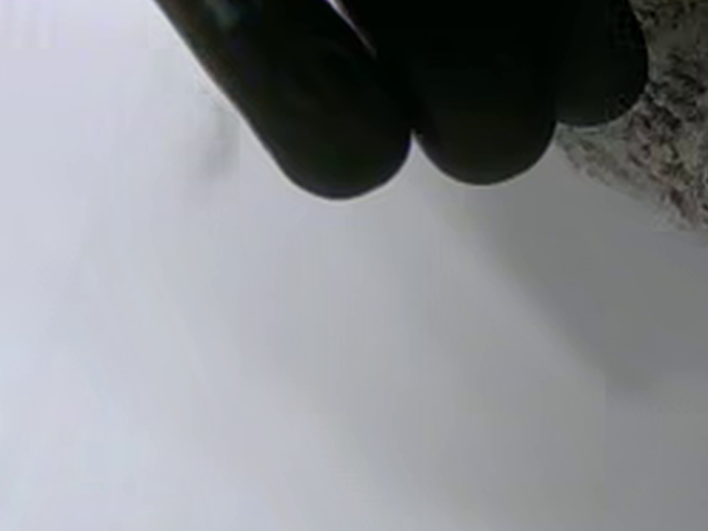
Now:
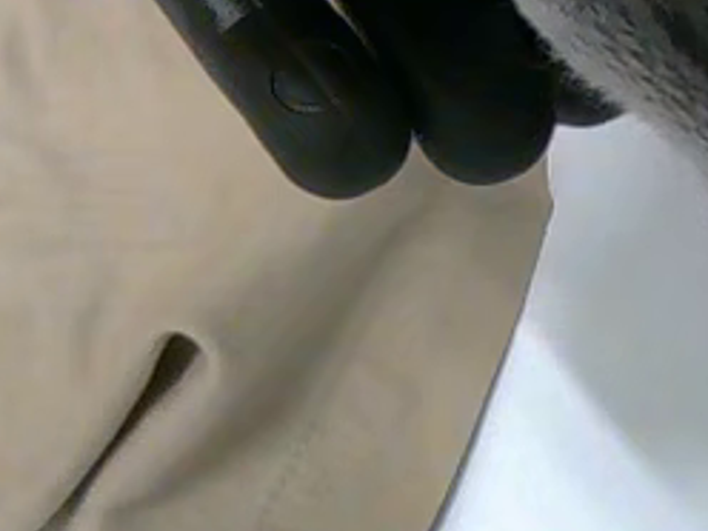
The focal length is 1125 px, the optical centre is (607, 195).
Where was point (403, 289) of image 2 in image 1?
out of view
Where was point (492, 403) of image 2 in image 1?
out of view
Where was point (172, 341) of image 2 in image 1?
out of view
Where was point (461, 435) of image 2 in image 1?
out of view
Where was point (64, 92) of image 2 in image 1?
out of view
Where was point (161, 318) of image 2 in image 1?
out of view
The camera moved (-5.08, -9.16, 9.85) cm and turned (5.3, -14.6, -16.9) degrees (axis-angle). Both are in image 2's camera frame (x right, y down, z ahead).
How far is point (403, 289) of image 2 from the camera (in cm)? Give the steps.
Same point in image 1: out of view, so can't triangulate
Depth by eye ≈ 21.8 cm
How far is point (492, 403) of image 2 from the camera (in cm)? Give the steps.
Same point in image 1: out of view, so can't triangulate
Depth by eye ≈ 22.2 cm
